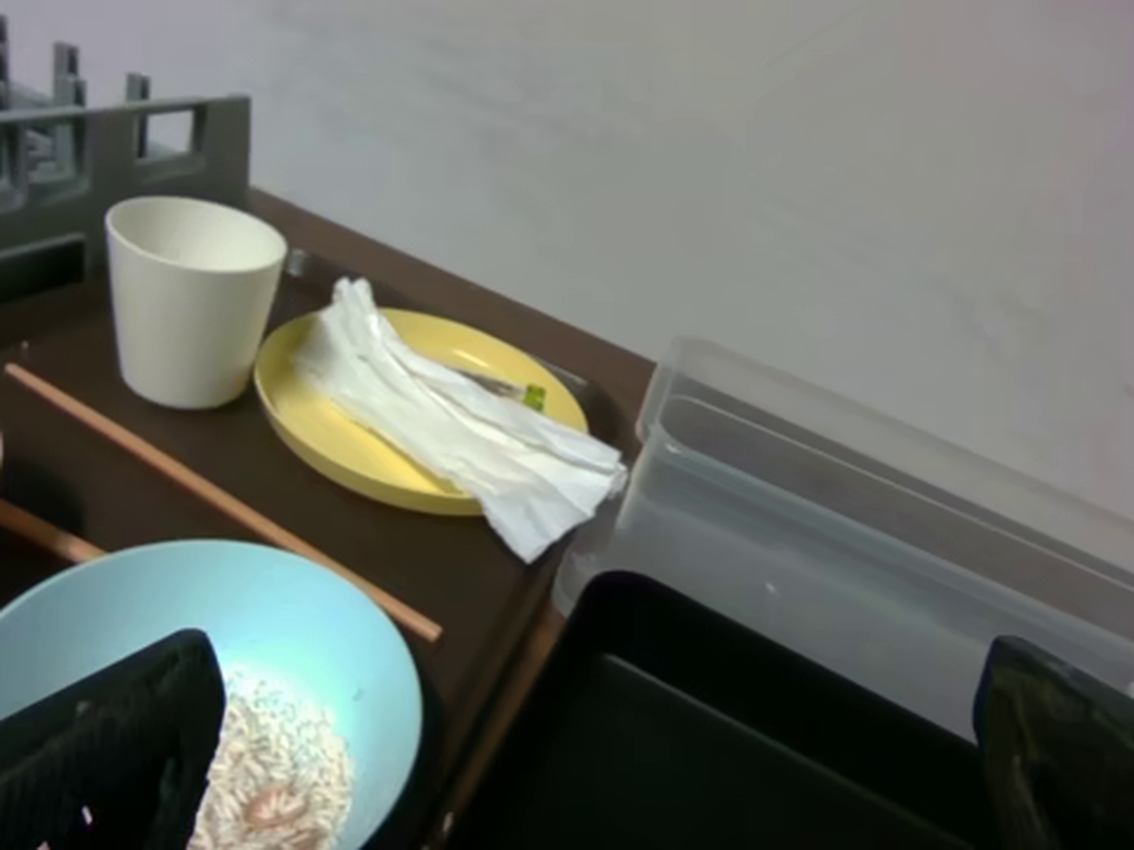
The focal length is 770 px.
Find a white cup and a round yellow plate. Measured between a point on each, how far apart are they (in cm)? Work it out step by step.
White cup: pixel (204, 239), depth ~ 37.2 cm
Round yellow plate: pixel (329, 440), depth ~ 39.2 cm
Offset in the image plane ~ 11.3 cm
Depth offset = 39.2 - 37.2 = 2.0 cm
Straight-line distance = sqrt(offset in the image plane**2 + depth offset**2) = sqrt(11.3**2 + 2.0**2) = 11.5 cm
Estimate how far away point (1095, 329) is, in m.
0.54
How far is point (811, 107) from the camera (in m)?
0.53
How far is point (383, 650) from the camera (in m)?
0.25
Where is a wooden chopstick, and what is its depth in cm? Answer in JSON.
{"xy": [53, 393], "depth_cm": 35.0}
